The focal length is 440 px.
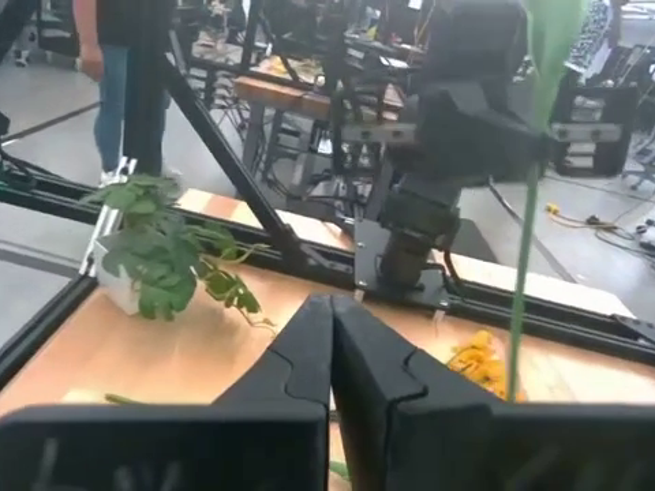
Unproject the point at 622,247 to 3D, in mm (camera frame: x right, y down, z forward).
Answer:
(2252, 15, 3605)

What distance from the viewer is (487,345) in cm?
48.9

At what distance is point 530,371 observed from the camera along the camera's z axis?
21.22 inches

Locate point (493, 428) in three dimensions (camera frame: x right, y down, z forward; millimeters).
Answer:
(14, 16, 39)

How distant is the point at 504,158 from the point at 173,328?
0.346 meters

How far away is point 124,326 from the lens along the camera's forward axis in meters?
0.427

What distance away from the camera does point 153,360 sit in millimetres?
399

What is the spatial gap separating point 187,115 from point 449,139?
0.337 m

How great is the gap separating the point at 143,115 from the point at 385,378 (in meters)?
0.508

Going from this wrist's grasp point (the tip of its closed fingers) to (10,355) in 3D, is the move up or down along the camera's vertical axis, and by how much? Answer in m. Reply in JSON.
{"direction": "down", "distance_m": 0.078}

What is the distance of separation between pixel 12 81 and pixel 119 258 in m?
4.128

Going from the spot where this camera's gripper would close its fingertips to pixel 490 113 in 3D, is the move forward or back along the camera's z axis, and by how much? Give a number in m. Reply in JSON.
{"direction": "forward", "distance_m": 0.145}

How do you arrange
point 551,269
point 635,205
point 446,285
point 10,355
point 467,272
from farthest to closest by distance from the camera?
point 635,205 > point 551,269 > point 467,272 > point 446,285 > point 10,355

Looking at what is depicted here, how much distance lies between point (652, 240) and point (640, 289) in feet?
3.056

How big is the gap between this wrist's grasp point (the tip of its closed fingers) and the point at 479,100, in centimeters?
20.5

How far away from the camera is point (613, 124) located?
0.956 ft

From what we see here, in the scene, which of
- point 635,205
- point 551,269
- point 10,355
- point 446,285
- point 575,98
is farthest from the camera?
point 635,205

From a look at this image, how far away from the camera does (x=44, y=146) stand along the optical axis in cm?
255.8

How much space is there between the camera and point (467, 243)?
300.1 cm

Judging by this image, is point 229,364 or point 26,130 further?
point 26,130

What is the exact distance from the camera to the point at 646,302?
285.8 cm

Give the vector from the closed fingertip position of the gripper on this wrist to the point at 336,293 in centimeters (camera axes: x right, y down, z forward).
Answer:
(1.0, 4.5, 46.6)

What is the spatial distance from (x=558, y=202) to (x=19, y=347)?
444.4 cm

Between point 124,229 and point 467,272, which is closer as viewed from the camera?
point 124,229

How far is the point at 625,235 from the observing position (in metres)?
3.756

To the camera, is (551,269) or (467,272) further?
(551,269)

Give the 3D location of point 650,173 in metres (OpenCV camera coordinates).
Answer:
(3.070, -0.686, 4.514)
